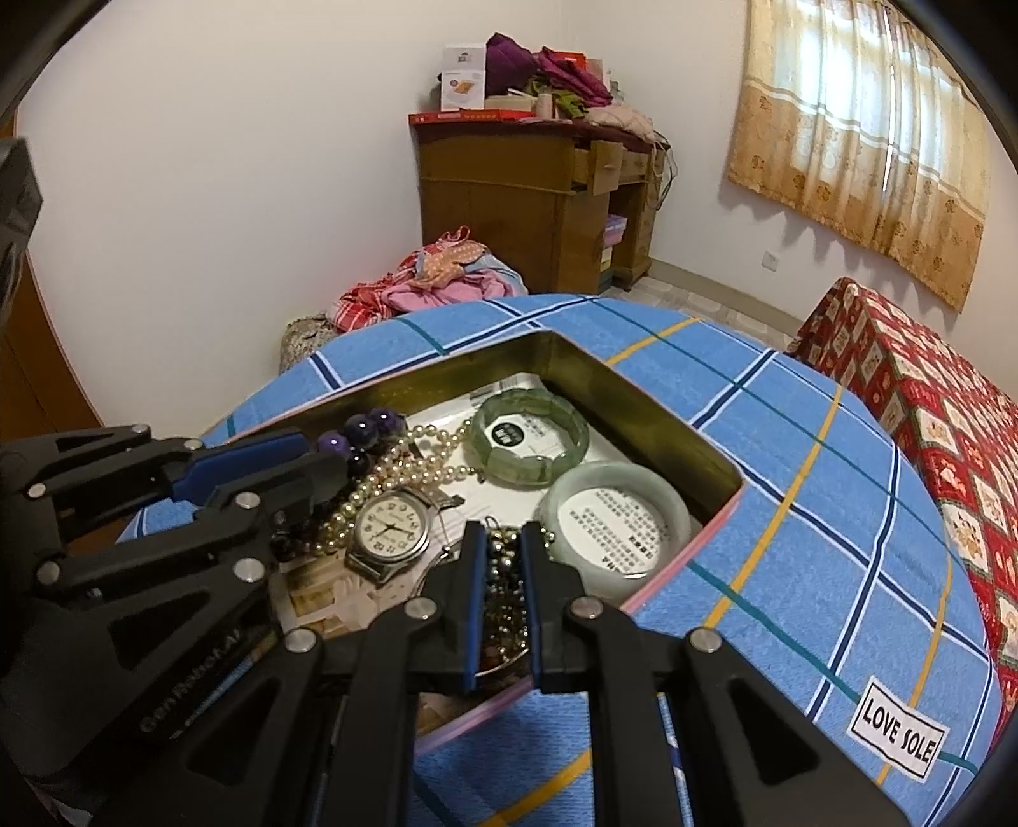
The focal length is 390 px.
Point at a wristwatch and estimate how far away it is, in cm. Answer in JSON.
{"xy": [394, 523], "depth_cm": 16.4}
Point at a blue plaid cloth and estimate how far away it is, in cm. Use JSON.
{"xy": [818, 544], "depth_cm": 16.2}
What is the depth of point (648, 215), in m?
1.621
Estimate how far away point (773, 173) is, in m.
1.183
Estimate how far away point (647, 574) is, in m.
0.159
